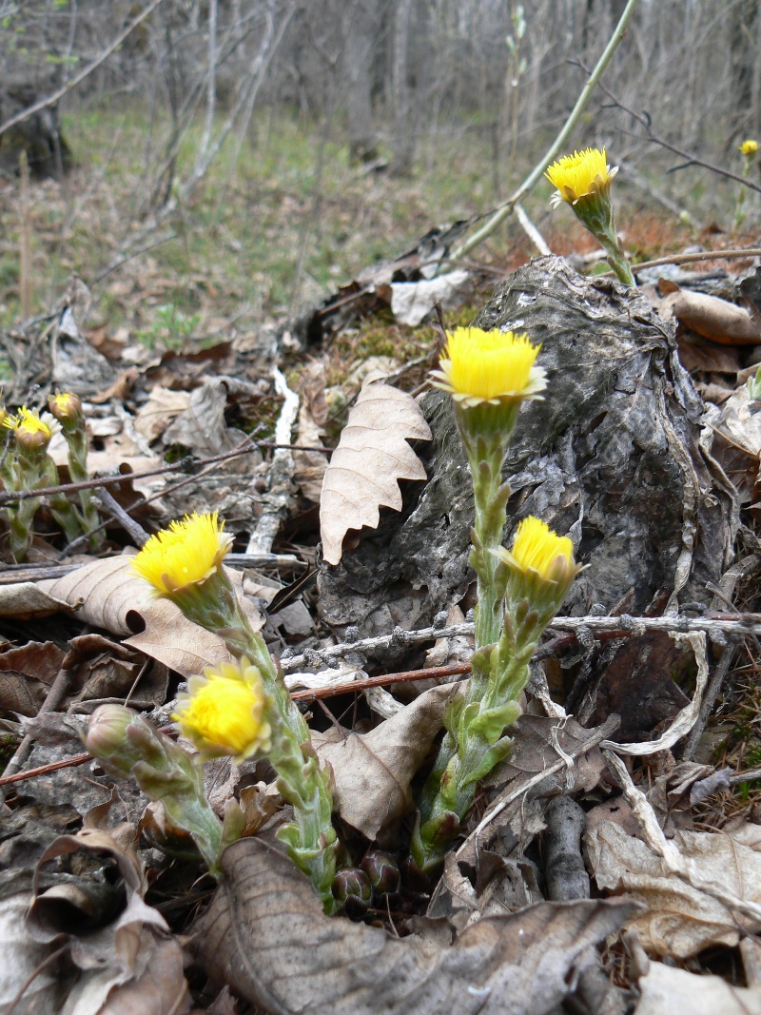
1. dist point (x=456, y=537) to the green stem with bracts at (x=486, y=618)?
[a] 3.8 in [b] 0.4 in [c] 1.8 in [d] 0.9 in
c
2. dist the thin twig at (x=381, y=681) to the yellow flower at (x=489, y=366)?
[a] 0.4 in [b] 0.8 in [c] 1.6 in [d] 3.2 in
d
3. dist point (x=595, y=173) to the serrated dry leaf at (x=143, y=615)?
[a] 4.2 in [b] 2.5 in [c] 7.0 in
c
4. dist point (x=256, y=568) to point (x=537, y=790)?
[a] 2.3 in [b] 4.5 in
b
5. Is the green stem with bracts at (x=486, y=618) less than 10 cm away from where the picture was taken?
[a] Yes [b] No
b
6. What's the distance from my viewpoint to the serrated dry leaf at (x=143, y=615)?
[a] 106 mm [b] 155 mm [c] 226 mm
c
